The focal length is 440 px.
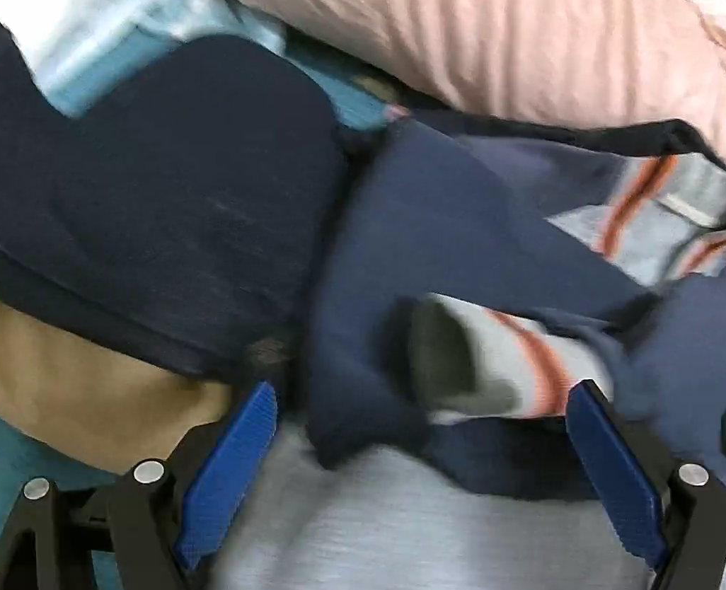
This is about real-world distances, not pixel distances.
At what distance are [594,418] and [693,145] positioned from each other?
25.4 centimetres

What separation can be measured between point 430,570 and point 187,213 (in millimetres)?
158

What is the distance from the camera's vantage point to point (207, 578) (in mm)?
120

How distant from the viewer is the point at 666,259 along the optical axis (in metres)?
0.269

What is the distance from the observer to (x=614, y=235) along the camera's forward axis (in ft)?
0.847

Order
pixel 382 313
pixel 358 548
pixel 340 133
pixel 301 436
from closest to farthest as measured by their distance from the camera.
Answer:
pixel 358 548 → pixel 301 436 → pixel 382 313 → pixel 340 133

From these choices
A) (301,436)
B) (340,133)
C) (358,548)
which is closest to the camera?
(358,548)

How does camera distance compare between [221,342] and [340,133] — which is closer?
[221,342]

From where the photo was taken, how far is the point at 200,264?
0.494 ft

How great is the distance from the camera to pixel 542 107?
270 mm

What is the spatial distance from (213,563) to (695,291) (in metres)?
0.354

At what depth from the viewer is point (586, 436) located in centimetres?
9.2

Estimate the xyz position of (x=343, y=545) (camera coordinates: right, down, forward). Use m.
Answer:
(-0.009, 0.082, 0.126)

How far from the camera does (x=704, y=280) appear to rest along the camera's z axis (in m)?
0.274

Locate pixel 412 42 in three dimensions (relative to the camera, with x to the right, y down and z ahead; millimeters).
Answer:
(28, -165, 250)

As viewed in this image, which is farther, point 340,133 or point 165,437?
point 340,133

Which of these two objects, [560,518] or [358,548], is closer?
[358,548]

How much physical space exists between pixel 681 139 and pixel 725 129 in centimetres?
7.4

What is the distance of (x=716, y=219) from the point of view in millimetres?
250

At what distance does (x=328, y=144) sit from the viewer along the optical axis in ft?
0.694

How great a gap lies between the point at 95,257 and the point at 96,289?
1.3 cm

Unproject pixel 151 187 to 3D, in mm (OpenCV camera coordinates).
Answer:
(-84, -40, 153)

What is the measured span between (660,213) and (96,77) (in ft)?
1.304
